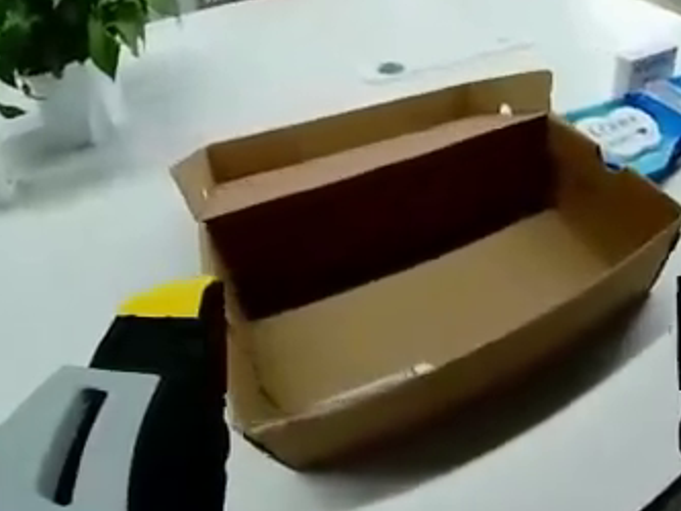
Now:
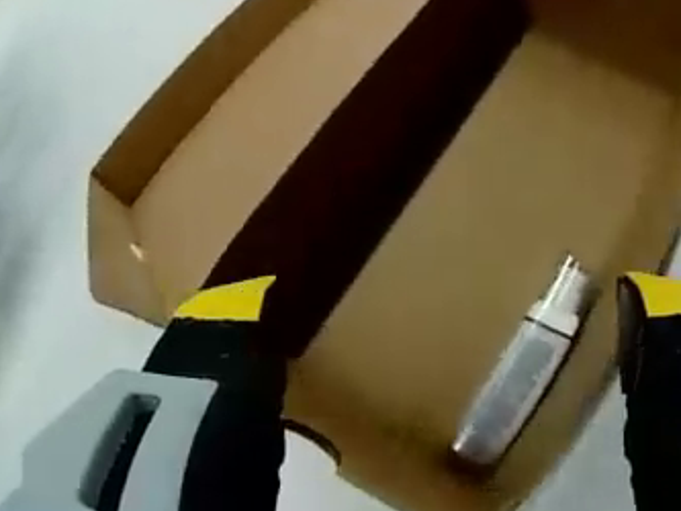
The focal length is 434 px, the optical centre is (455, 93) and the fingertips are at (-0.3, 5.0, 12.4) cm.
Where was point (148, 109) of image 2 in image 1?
[266, 136]
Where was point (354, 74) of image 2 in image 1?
[389, 160]
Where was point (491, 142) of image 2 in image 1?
[474, 266]
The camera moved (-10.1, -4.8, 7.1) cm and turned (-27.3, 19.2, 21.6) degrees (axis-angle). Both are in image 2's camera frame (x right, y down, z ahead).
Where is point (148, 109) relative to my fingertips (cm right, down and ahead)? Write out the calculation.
Same point in image 1: (266, 136)
Lens distortion: too large to triangulate
Depth by eye ≈ 24.6 cm
Right of the camera ≈ -21.3 cm
Down from the camera ≈ 1.1 cm
Offset = (right, down, depth) - fingertips = (-21.3, 1.1, 24.6) - (-0.3, 5.0, 12.4) = (-21.0, -3.9, 12.2) cm
Between the fingers? no
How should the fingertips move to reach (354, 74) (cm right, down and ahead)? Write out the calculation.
Same point in image 1: (389, 160)
Lens distortion: small
Corrected for the turn = (389, 160) rotated by (27.3, -19.2, -21.6) degrees = (215, 1)
Shift in x = 215 - 354 = -139 px
Pixels from centre = 215 - 455 = -240 px
Depth = (focal length * move right - pixels from centre * move ahead) / shift = (434 * (-10.1) - (-240) * 7.1) / (-139) = (-4383.4 - (-1704)) / (-139) = -2679.4 / (-139) = 19.3 cm
Right of the camera = (x - centre x) * depth / focal length = (354 - 455) * 19.3 / 434 = -4.5 cm
Down from the camera = (y - centre y) * depth / focal length = (74 - 93) * 19.3 / 434 = -0.8 cm
Offset = (right, down, depth) - fingertips = (-4.5, -0.8, 19.3) - (-0.3, 5.0, 12.4) = (-4.2, -5.8, 6.9) cm
Between the fingers? no
